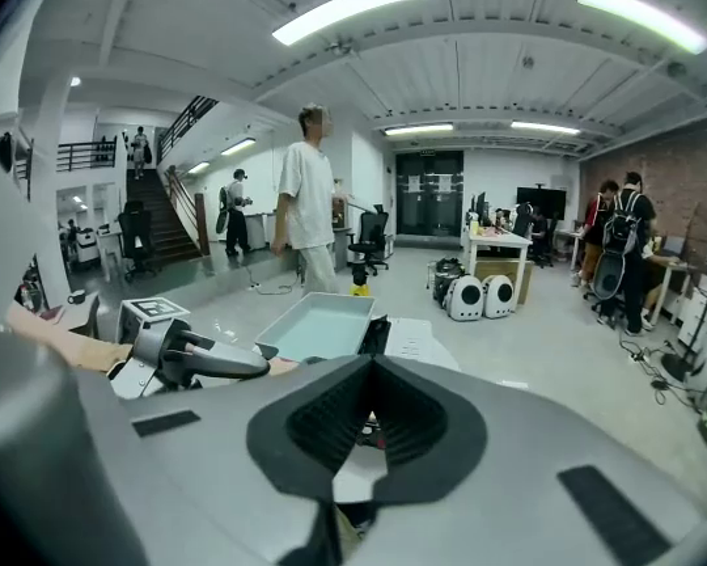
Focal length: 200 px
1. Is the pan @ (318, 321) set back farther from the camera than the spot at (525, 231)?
nope
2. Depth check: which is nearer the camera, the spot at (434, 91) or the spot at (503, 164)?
the spot at (434, 91)
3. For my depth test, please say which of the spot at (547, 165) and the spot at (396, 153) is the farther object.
the spot at (396, 153)
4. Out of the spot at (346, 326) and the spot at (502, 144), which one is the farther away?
the spot at (502, 144)
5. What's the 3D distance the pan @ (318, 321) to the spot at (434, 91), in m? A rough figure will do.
3.4 m
